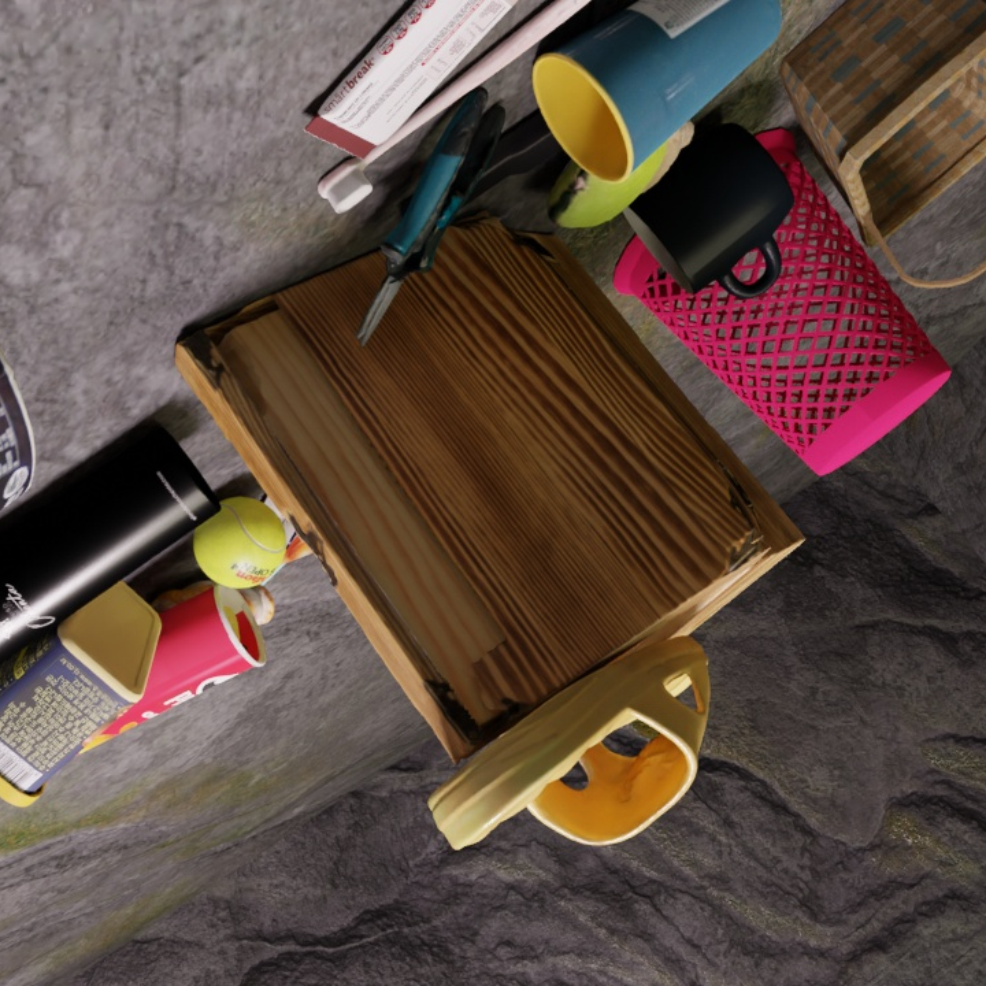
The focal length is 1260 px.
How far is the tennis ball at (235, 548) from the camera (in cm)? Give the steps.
Edge pixels: (192, 542), (289, 542)
Physical size across the view ≈ 6.9 cm
Apparent size = 289 − 192 = 97 px
Distance = focal length × physical size / apparent size = 1260 × 6.9 / 97 = 89.6 cm
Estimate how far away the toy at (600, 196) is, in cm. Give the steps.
Edge pixels: (552, 190), (689, 143)
Physical size across the view ≈ 9.1 cm
Apparent size = √((689 − 552)² + (190 − 143)²) = 145 px
Distance = focal length × physical size / apparent size = 1260 × 9.1 / 145 = 79.1 cm
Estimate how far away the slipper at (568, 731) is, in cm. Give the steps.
Edge pixels: (442, 836), (707, 658)
Physical size across the view ≈ 16.8 cm
Apparent size = √((707 − 442)² + (836 − 658)²) = 319 px
Distance = focal length × physical size / apparent size = 1260 × 16.8 / 319 = 66.4 cm
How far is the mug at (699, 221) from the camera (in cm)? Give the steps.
Edge pixels: (669, 169), (778, 277)
Physical size across the view ≈ 10.9 cm
Apparent size = √((778 − 669)² + (277 − 169)²) = 153 px
Distance = focal length × physical size / apparent size = 1260 × 10.9 / 153 = 89.8 cm
